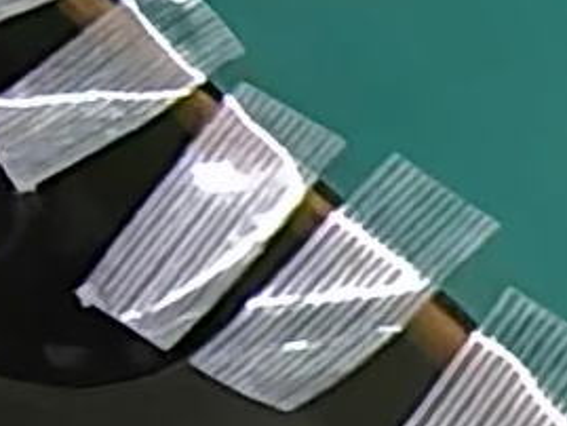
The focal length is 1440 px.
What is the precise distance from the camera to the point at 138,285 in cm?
22.3

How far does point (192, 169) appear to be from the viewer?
235mm

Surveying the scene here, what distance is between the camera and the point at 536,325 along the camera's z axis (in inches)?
8.31

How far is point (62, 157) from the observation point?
9.23 inches

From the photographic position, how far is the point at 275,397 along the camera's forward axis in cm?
20.5

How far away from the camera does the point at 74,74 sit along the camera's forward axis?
9.42 inches
